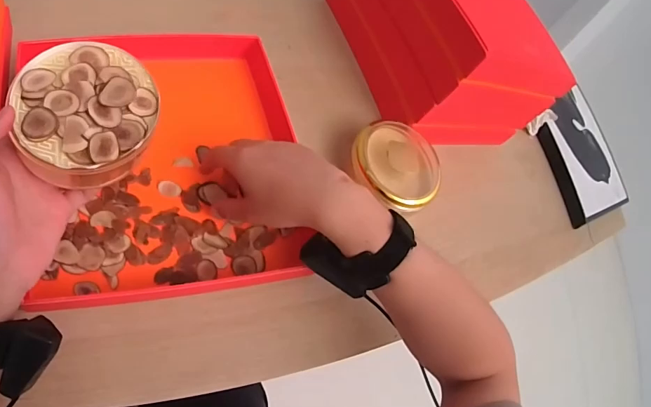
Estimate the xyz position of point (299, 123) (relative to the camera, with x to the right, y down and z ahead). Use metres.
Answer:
(-0.030, -0.097, 0.528)

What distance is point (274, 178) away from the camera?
0.34m

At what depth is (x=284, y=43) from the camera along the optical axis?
596mm

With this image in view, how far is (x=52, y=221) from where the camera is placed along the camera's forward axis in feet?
0.92

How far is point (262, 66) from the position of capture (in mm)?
496

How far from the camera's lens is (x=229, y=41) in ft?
1.56

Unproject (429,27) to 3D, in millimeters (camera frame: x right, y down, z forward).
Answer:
(148, -214, 513)

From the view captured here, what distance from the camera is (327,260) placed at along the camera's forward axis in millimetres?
376

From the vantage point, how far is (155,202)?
1.318 ft

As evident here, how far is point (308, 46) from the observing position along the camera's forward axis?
0.62m

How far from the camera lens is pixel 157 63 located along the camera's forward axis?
16.84 inches
